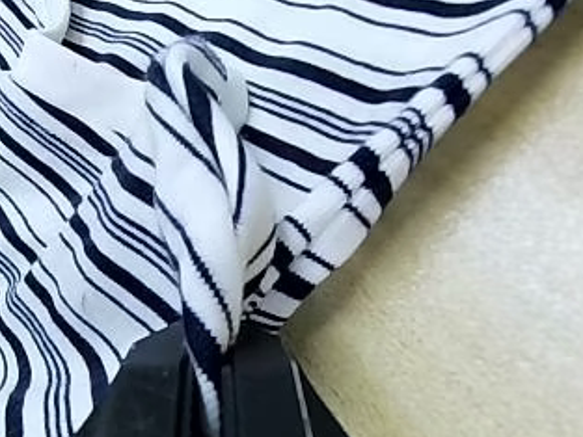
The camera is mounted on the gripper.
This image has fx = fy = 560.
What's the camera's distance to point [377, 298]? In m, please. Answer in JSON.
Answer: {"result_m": 0.094}
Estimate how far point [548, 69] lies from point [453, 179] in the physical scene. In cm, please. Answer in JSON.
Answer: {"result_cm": 2.2}
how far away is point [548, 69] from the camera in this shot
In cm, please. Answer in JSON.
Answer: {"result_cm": 10.0}
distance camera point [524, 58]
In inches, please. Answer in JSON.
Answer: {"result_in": 4.0}
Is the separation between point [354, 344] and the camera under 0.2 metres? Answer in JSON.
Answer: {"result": true}
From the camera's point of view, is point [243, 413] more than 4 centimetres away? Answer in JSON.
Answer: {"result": true}
